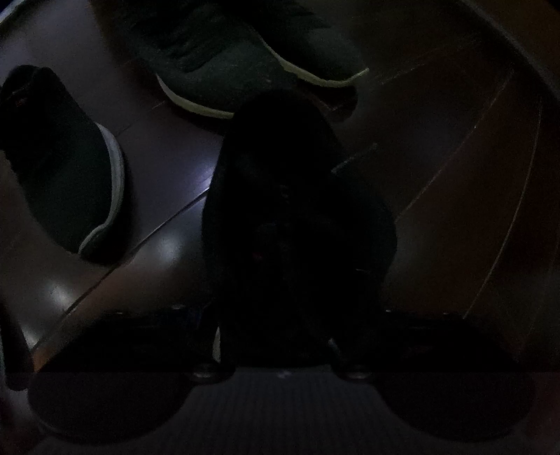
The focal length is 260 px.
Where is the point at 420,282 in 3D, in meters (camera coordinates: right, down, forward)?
(0.119, 0.039, 0.202)

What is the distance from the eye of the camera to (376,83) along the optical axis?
25.9 cm

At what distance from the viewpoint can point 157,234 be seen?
0.189m

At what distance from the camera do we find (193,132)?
214 millimetres

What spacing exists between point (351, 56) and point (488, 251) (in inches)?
9.82

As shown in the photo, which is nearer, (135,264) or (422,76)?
(135,264)

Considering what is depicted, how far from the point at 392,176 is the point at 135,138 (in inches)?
9.54

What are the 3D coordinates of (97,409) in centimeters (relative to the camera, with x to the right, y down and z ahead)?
(-3.9, 3.6, 3.6)

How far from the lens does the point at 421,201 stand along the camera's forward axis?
223 mm

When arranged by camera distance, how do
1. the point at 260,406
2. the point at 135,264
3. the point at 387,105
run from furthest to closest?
1. the point at 387,105
2. the point at 135,264
3. the point at 260,406

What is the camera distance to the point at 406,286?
19.9 centimetres

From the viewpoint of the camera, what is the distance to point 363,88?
0.831 feet

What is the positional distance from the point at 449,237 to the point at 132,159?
0.305 meters

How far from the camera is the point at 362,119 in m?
0.239

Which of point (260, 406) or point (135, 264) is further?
point (135, 264)

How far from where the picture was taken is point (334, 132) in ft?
0.753

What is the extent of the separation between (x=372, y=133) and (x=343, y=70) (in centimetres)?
7.0
